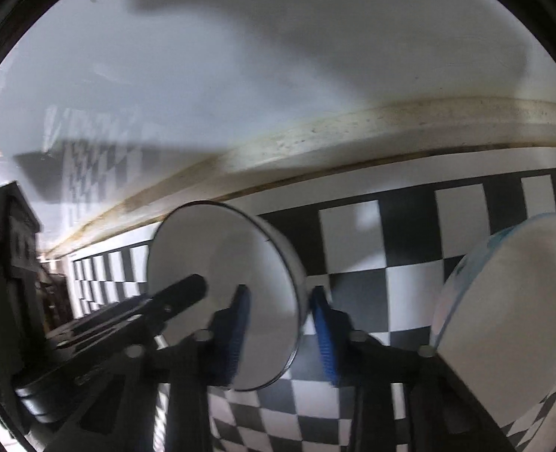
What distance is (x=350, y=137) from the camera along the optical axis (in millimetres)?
94

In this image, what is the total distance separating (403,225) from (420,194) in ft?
0.07

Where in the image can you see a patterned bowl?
(505, 316)

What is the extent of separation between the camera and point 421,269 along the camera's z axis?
0.12m

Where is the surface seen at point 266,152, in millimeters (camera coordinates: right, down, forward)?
(-5, -36, 109)

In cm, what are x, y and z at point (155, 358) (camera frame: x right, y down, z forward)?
(-4.3, 4.6, 6.3)

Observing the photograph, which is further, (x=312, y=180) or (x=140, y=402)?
(x=312, y=180)

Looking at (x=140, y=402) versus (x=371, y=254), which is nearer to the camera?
(x=140, y=402)

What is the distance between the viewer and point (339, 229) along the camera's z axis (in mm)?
138

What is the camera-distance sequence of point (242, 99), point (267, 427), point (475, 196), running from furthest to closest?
1. point (267, 427)
2. point (475, 196)
3. point (242, 99)

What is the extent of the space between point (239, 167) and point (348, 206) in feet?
0.22

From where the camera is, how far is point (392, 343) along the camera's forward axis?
12.2 cm

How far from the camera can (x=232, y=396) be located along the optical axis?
0.571 ft

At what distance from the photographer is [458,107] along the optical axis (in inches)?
2.79

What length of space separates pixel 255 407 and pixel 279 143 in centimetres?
21.5

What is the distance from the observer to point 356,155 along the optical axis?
11.9 cm

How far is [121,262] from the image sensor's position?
23.9cm

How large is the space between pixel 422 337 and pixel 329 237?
0.302 ft
